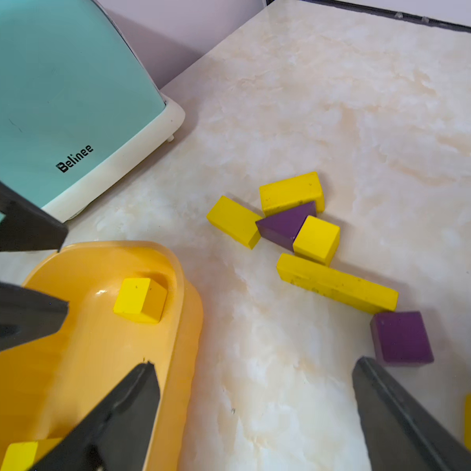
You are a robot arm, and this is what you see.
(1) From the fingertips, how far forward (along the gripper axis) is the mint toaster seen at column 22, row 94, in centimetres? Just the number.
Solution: 22.2
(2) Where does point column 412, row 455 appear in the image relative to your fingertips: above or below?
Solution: Below
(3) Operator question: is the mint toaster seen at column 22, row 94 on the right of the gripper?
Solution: No
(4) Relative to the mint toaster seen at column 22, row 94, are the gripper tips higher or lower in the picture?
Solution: Lower
